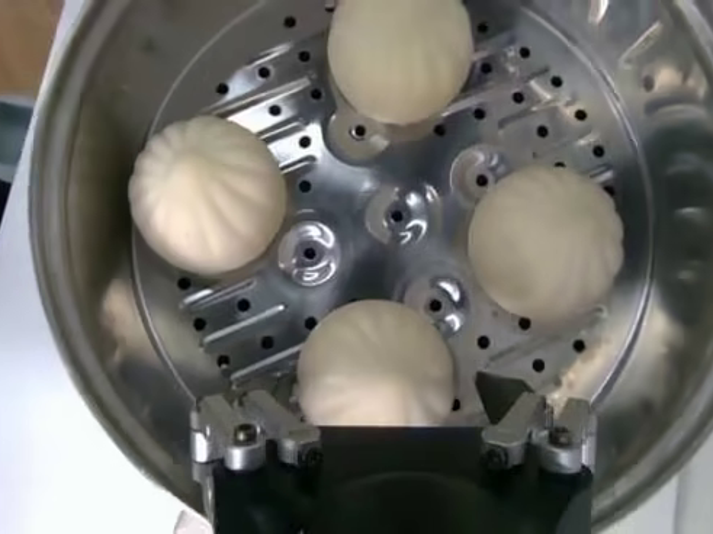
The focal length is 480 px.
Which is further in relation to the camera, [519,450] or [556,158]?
[556,158]

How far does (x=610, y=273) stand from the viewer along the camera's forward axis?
220 millimetres

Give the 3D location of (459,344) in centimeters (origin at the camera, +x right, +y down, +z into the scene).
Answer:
(5.5, 4.1, 25.3)

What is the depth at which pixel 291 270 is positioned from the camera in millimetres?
257

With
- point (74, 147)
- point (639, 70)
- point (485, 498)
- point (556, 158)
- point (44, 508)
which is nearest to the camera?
point (485, 498)

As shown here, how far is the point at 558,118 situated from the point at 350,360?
172 millimetres

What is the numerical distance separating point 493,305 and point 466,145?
0.088 m

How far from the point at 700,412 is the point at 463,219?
135mm

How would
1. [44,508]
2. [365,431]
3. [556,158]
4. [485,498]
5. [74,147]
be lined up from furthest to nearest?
1. [44,508]
2. [556,158]
3. [74,147]
4. [365,431]
5. [485,498]

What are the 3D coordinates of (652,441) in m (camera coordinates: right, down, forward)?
(0.112, 0.066, 0.179)

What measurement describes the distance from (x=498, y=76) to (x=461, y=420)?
19.0 cm

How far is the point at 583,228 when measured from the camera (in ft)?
0.693

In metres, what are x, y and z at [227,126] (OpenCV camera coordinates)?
(-0.062, -0.067, 0.231)

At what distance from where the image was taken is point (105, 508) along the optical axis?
0.387 m

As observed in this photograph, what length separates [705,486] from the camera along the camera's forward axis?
37.4 centimetres

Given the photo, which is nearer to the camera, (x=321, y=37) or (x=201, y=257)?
(x=201, y=257)

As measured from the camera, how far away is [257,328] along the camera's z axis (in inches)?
9.99

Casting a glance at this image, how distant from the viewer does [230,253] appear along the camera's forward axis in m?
0.230

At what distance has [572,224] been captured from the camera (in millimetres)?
211

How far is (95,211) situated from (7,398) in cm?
28.0

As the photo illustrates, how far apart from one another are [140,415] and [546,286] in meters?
0.193

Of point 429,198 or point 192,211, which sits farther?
point 429,198

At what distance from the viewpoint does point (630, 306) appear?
0.810 ft
